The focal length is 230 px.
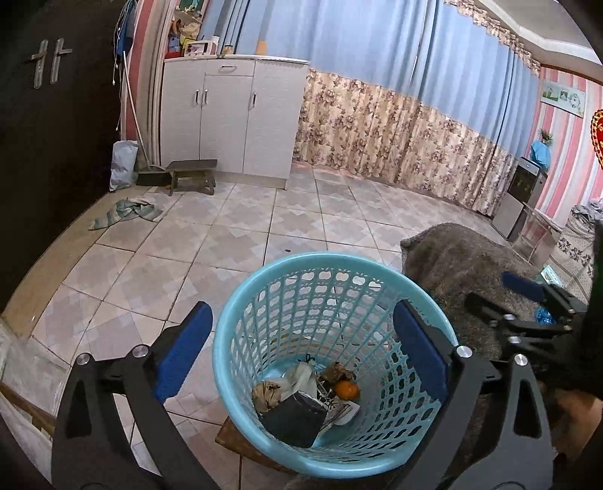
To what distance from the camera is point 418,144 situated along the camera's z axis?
1.99m

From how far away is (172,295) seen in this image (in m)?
0.75

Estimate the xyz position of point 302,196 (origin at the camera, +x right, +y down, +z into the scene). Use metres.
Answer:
(0.013, -0.306, 1.608)

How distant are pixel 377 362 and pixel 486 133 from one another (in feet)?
9.35

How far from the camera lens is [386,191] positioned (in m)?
2.10

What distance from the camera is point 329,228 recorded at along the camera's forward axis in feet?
4.38

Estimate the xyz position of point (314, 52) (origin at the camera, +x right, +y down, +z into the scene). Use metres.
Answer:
(0.122, -1.608, 1.507)

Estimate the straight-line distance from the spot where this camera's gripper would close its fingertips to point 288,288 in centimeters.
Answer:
15.5

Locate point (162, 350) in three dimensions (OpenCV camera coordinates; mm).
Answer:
(-51, 40, 68)

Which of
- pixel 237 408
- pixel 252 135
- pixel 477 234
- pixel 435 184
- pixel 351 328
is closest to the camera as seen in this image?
pixel 237 408

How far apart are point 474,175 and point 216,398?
9.980 ft

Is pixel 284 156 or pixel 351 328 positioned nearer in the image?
pixel 351 328

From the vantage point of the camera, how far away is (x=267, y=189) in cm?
161.1

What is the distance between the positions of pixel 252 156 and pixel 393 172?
1458 mm

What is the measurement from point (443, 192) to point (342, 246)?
1.90 meters

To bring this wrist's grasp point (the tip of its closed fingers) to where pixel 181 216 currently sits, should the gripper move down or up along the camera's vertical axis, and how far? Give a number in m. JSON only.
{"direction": "up", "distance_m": 0.164}

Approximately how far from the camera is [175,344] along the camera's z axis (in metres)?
0.07

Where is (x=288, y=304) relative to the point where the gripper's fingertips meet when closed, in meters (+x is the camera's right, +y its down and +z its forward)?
(-0.016, 0.050, 0.168)

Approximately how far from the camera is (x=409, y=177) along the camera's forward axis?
2217 mm

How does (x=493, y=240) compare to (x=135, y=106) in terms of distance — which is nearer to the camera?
(x=135, y=106)

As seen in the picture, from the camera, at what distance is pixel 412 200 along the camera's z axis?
6.855ft

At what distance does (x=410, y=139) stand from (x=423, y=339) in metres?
2.38

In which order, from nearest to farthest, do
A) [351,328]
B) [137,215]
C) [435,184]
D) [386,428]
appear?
[386,428], [351,328], [137,215], [435,184]

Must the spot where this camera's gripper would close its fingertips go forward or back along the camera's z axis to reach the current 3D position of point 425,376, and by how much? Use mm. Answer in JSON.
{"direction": "back", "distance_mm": 62}

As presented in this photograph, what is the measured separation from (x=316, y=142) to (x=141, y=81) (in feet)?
5.25

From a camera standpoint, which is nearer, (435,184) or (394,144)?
(394,144)

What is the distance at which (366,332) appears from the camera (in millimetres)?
323
